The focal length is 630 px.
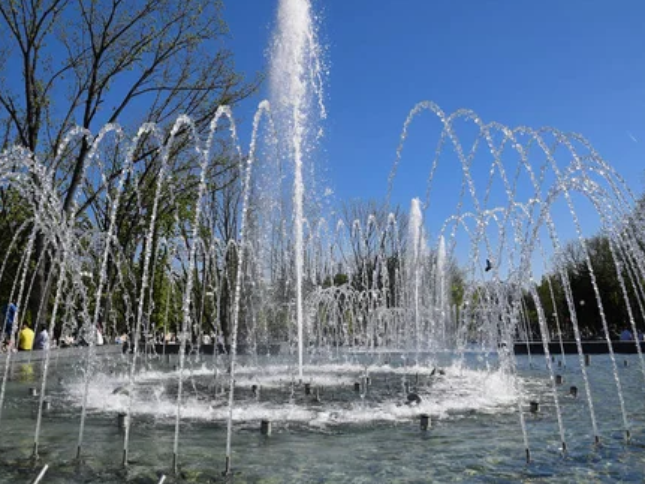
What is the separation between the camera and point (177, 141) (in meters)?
25.0

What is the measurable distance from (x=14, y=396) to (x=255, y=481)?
23.4ft

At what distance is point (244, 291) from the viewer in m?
37.0

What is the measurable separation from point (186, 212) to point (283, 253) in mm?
9996

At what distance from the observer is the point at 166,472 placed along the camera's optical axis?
5295 millimetres

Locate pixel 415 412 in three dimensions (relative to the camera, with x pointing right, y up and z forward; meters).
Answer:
(1.26, -2.34, 8.69)

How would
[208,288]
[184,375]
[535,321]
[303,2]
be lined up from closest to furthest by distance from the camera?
[184,375] → [303,2] → [208,288] → [535,321]

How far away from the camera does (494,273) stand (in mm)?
9444

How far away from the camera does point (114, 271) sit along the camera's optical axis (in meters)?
28.6

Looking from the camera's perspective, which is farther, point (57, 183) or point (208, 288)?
point (208, 288)

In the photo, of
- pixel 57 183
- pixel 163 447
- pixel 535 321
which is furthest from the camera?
pixel 535 321

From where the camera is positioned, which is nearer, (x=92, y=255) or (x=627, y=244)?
(x=627, y=244)

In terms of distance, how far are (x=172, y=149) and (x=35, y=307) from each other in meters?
8.07

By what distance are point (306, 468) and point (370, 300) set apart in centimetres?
2861

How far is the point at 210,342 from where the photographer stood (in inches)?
1408

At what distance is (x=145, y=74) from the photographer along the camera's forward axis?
2254 cm

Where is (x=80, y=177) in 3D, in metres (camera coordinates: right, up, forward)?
(-8.34, 2.21, 21.14)

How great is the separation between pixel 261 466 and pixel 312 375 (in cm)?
938

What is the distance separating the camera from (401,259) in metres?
44.2

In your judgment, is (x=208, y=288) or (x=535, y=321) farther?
(x=535, y=321)

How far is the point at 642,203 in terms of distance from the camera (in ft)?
110

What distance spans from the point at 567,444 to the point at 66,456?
16.2 feet

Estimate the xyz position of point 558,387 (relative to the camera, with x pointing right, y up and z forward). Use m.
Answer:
(4.39, -2.70, 11.94)
